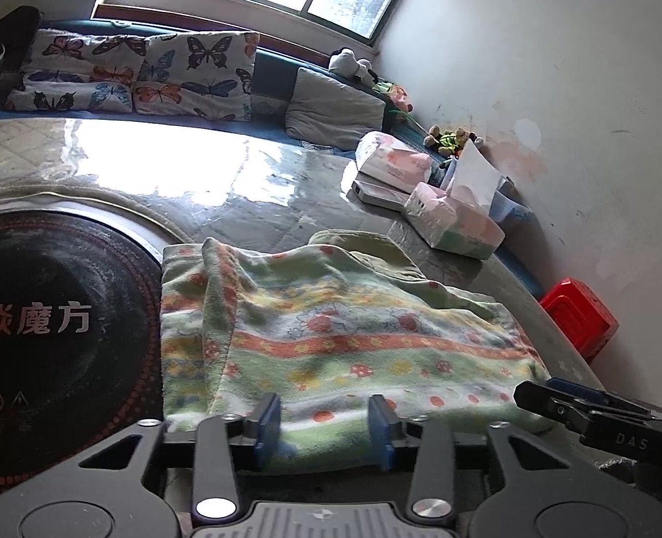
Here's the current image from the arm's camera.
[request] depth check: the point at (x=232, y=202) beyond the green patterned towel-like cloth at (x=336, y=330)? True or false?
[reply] True
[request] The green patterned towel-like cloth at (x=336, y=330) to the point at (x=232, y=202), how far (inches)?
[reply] 7.3
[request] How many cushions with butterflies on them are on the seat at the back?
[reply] Two cushions
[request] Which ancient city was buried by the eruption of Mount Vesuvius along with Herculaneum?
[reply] Pompeii was buried along with Herculaneum in AD 79.
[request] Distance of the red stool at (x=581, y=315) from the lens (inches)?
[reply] 45.6
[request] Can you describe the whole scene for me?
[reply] A patterned cloth lies on a shiny table beside a round black surface with white Chinese characters on it, with gripper jaws in the foreground. Tissue packs sit farther back on the table, and a seat with cushions and soft toys runs along the wall under a window. A red plastic item stands near the wall on the right.
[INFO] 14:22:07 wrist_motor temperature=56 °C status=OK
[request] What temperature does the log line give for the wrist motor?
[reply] The log gives a wrist motor temperature of 56 °C.
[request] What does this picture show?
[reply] It shows a folded, colorful cloth on a glossy table in front of a gripper, with a cushioned seat in the background.
